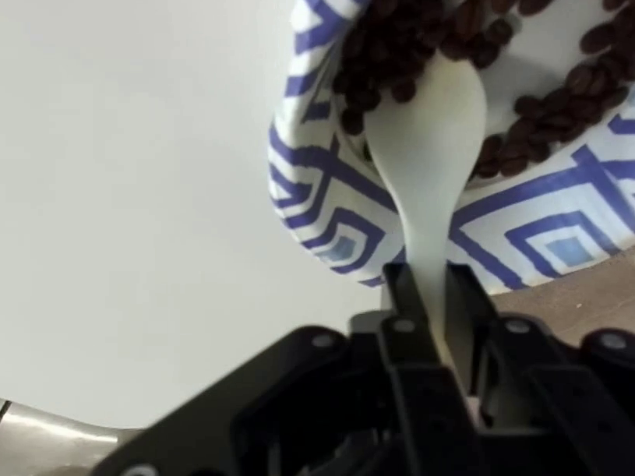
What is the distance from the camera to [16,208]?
0.683ft

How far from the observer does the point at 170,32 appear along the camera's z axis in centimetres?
16.6

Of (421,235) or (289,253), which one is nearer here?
(421,235)

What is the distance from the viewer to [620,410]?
92 millimetres

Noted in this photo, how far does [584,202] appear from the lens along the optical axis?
208mm

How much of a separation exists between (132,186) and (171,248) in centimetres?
3.6

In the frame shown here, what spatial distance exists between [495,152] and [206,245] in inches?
4.64

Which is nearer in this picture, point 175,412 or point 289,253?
point 175,412

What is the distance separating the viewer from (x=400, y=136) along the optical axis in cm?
17.9

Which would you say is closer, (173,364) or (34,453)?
(173,364)

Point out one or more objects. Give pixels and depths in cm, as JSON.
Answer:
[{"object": "white spoon", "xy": [430, 134], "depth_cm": 17.7}]

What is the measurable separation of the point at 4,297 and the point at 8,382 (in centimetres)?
7.4

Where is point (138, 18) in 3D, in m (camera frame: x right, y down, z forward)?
(-0.050, -0.062, 0.161)

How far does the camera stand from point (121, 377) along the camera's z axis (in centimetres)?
30.1

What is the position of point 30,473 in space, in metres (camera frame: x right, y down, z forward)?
(-1.198, 0.985, 2.393)

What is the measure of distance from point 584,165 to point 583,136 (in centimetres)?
1.0

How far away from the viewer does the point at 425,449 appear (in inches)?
3.21

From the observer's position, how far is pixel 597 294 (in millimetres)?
1801
